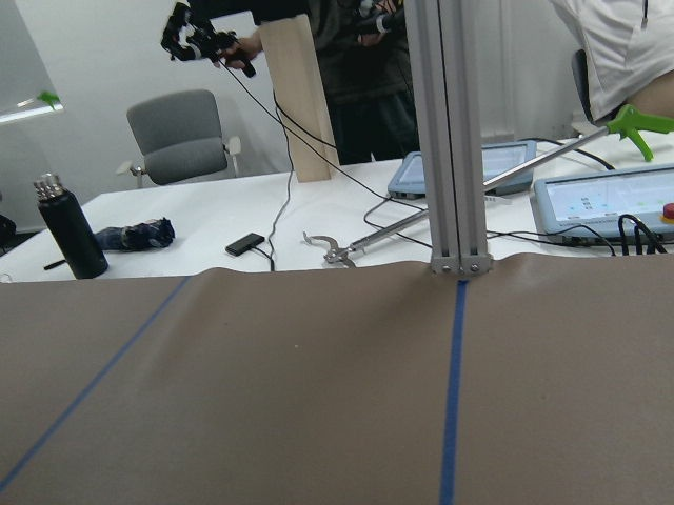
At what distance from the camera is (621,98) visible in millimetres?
1176

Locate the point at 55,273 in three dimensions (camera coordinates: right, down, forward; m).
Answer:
(-0.640, 0.051, 1.102)

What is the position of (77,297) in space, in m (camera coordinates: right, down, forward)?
(-0.401, 0.072, 0.749)

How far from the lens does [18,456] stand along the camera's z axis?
47.6 centimetres

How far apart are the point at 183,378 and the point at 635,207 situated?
72.2 cm

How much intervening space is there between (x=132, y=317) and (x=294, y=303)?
0.233 metres

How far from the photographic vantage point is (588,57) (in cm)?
119.7

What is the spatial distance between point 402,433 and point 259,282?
0.330m

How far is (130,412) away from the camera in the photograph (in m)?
0.497

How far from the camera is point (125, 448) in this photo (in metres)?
0.456

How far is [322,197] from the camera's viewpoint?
1.171 m

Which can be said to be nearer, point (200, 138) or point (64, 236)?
point (64, 236)

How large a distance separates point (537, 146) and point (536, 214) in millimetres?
297

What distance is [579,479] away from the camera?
0.340 metres

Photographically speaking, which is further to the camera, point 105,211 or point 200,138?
point 200,138

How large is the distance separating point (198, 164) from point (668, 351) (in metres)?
2.313

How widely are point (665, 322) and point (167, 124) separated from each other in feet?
7.913

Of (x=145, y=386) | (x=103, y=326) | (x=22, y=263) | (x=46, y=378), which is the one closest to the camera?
(x=145, y=386)

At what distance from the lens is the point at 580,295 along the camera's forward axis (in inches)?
19.99

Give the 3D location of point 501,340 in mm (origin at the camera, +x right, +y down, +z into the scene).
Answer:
(161, 88, 474)

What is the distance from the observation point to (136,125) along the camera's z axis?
7.995 ft

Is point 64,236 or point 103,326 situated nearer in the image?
point 103,326

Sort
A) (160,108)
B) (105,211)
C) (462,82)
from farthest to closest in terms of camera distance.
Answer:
1. (160,108)
2. (105,211)
3. (462,82)
